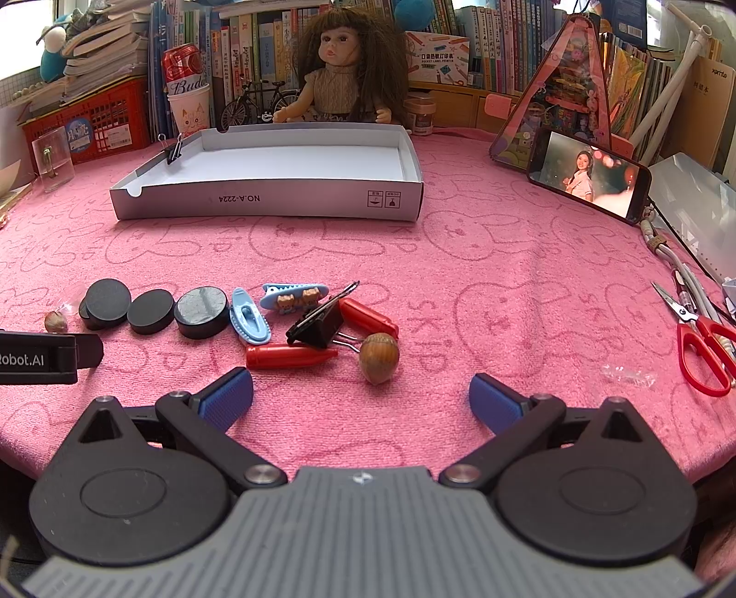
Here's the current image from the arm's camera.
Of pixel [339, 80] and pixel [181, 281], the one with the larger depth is pixel [339, 80].
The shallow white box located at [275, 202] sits 273 millimeters from the camera.
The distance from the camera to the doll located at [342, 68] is 441 millimeters.
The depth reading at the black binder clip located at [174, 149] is 364 millimeters.
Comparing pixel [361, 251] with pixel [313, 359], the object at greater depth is pixel [361, 251].
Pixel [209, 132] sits 437 millimeters from the camera.
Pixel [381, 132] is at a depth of 440 millimeters.
